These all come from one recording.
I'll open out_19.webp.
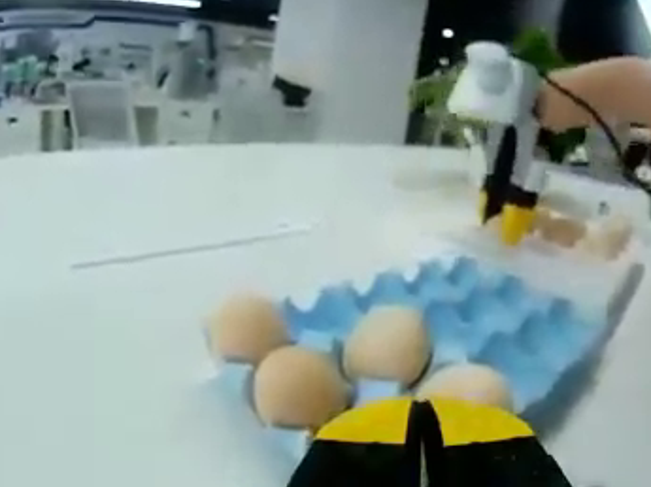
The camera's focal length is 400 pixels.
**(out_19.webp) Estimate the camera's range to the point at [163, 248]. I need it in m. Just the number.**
0.375

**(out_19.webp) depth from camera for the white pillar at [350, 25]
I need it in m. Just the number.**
2.892

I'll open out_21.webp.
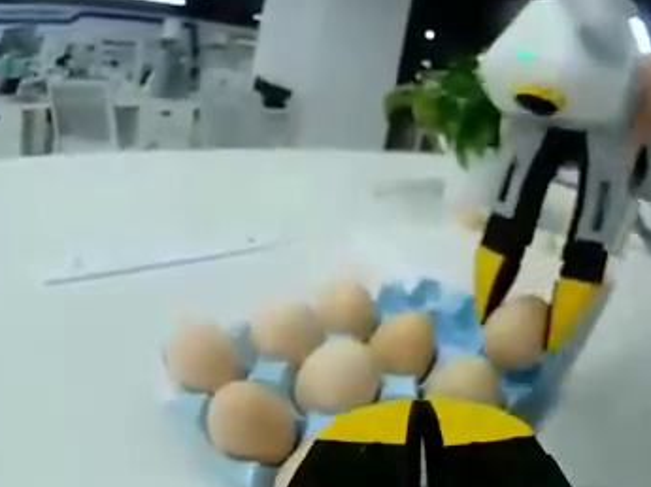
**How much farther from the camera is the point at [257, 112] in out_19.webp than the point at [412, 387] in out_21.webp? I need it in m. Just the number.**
1.987

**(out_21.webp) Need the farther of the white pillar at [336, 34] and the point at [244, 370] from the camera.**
white pillar at [336, 34]

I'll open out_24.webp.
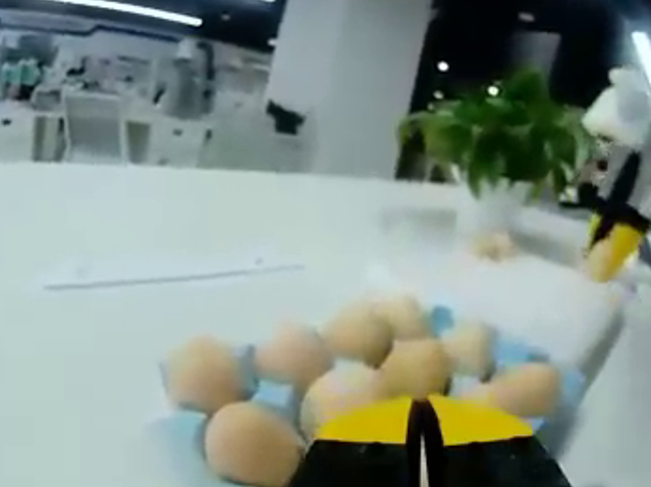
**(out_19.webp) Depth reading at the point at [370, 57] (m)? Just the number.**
3.059

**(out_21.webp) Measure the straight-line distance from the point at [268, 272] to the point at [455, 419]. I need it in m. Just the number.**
0.321

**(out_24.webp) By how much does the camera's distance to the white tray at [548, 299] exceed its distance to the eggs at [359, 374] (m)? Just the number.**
0.198

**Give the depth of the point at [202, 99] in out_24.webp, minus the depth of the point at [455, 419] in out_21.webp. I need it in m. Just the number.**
3.228

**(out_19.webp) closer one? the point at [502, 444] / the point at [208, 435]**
point at [502, 444]

